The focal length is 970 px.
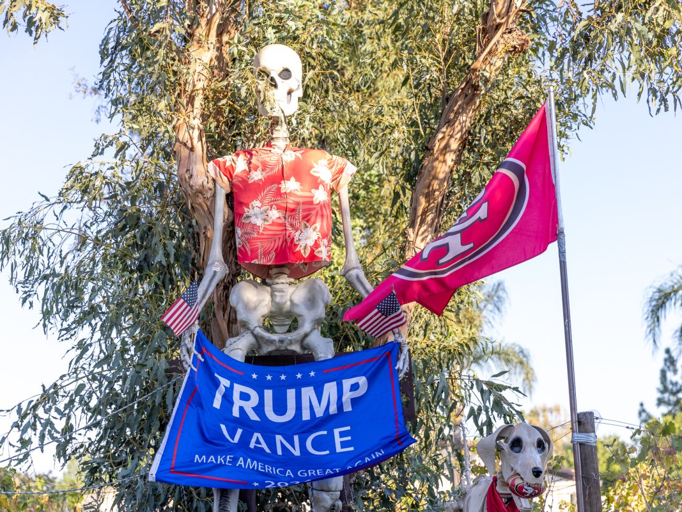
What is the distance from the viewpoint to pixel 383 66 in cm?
1186

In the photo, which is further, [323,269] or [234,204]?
[323,269]

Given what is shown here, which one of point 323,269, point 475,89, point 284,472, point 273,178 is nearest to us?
point 284,472

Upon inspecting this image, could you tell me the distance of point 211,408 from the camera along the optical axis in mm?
6536

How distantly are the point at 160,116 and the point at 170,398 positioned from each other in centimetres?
243

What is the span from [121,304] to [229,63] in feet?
7.79

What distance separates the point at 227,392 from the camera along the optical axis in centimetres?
665

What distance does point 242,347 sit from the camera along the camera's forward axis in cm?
712

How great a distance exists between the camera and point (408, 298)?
6.72 m

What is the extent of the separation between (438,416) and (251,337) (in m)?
2.48

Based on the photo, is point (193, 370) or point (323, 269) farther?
point (323, 269)

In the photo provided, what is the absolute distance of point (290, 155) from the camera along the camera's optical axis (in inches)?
292

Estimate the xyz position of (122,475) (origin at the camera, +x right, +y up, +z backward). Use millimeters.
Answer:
(-1769, -1777, -7837)

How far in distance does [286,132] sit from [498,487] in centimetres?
328

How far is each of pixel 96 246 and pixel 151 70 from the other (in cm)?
180

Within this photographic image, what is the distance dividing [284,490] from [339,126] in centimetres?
384

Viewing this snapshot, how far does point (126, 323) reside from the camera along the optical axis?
8783mm

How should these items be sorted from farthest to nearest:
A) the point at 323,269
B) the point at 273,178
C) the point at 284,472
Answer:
1. the point at 323,269
2. the point at 273,178
3. the point at 284,472

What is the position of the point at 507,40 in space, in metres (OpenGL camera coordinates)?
(1.54, 1.99, -8.90)

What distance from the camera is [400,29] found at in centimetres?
1093

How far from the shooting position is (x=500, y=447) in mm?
5738

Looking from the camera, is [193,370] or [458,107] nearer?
[193,370]

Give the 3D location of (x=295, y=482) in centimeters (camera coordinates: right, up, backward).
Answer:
(-29, -145, -617)
